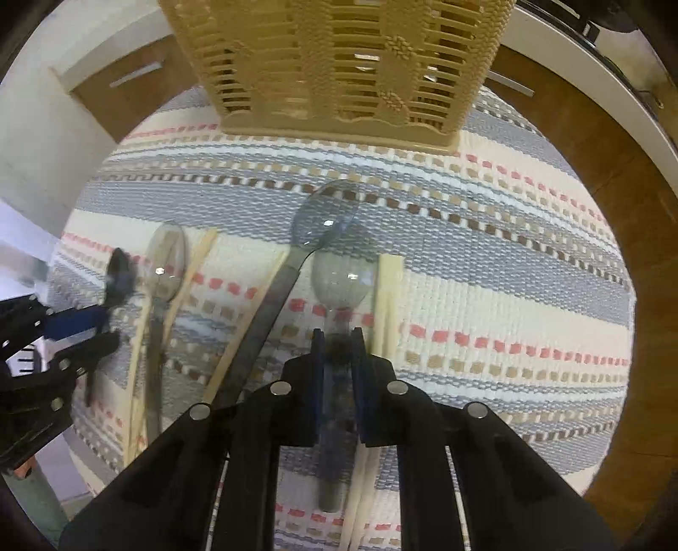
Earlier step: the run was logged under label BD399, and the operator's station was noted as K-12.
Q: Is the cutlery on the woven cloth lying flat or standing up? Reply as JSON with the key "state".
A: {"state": "lying flat"}
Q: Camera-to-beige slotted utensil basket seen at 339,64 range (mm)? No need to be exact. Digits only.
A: 105
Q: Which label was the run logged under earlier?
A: The run was logged under label BD399.
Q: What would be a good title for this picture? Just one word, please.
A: Cutlery
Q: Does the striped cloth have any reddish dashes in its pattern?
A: Yes, rows of them.
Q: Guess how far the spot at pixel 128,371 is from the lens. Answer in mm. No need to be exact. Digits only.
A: 130
